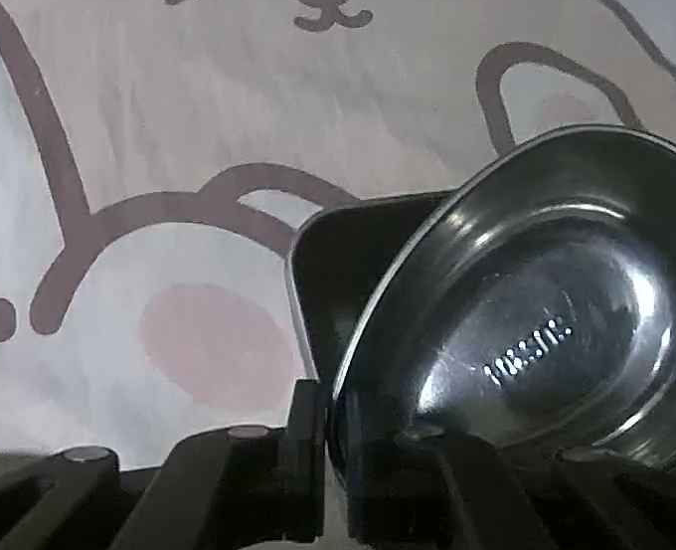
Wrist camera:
Q: camera to point [455, 121] distance pls
Tell me briefly.
A: The camera is separated from point [455, 121] by 296 millimetres.
Q: Is it point [317, 80] or point [21, 357] that's farther from the camera? Tell me briefly.
A: Between point [21, 357] and point [317, 80], the one that lies farther from the camera is point [317, 80].
Q: Estimate the real-world distance between point [609, 252] and point [21, 357]. Tell me briefly.
A: A straight line from point [609, 252] to point [21, 357] would be 176 millimetres long.
Q: How far away does point [618, 503] sit from the point where this was shot? Tell me briefly.
A: Point [618, 503] appears at a camera distance of 83 millimetres.
Q: i need the depth for point [609, 252]
Tell me briefly.
A: Along the camera's viewing axis, point [609, 252] is 190 millimetres out.
Q: how far point [618, 503] from point [249, 498]
Tell me briefly.
A: Measured in 3D, the distance from point [618, 503] to point [249, 498] is 50 millimetres.
